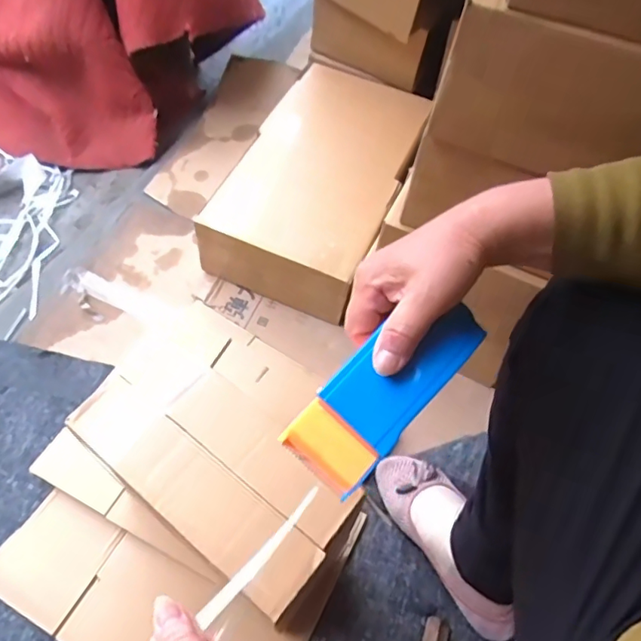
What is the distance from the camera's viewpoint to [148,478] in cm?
45.9

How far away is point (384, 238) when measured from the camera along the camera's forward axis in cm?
67.2

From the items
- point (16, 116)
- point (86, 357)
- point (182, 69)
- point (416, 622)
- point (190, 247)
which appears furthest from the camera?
point (182, 69)

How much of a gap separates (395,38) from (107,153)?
2.144 feet

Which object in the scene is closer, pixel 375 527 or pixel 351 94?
pixel 375 527

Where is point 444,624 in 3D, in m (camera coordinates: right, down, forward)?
(0.153, 0.374, 0.637)

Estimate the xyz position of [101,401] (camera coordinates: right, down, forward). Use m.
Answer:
(-0.209, 0.077, 0.493)

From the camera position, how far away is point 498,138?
0.53 metres

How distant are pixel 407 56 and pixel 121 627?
109.7 cm

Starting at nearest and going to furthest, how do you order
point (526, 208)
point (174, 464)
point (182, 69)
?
point (526, 208) → point (174, 464) → point (182, 69)

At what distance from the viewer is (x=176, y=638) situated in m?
0.31

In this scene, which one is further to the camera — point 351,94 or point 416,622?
point 351,94

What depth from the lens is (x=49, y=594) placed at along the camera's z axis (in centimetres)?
62.7

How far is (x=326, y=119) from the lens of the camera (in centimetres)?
101.5

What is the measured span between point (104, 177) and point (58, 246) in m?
0.21

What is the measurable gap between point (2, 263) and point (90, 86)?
1.335ft

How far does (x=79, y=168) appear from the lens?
44.76 inches

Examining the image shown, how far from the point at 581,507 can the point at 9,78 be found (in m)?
1.29

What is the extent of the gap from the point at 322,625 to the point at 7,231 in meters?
0.91

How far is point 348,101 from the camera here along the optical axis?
1.03 m

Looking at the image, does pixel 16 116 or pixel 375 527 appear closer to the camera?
pixel 375 527

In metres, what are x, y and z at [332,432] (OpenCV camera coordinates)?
(0.008, 0.074, 0.340)

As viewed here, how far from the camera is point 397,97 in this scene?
1.05 m
